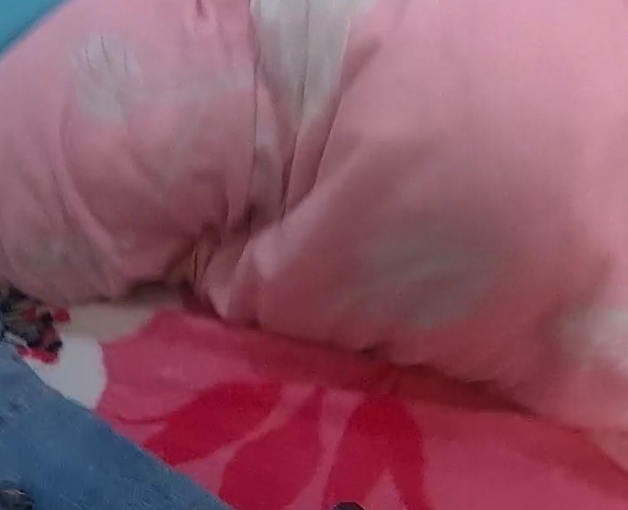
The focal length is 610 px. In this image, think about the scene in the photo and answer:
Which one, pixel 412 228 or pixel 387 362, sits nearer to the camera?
pixel 412 228

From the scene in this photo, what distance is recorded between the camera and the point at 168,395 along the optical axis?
10.79 inches

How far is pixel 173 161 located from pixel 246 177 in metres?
0.03

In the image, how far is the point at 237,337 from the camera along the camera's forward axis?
29.9cm

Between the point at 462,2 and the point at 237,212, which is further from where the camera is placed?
the point at 237,212

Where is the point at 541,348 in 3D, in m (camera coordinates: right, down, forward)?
(0.088, 0.032, 0.224)

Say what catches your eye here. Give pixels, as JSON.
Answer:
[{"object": "jeans", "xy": [62, 503]}]

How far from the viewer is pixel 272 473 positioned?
23.6 cm

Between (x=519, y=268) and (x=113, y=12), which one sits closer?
(x=519, y=268)

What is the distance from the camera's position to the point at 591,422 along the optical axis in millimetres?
228

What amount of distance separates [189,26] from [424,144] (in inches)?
4.89

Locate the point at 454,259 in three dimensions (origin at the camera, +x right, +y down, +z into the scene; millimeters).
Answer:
(51, 0, 221)

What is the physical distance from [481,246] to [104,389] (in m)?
0.18

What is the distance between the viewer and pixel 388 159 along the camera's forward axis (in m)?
0.22

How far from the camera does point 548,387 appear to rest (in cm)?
23.3

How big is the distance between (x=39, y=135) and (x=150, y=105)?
2.32 inches

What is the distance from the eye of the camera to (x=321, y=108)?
0.24 meters

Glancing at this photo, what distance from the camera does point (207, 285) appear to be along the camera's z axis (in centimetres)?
30.8
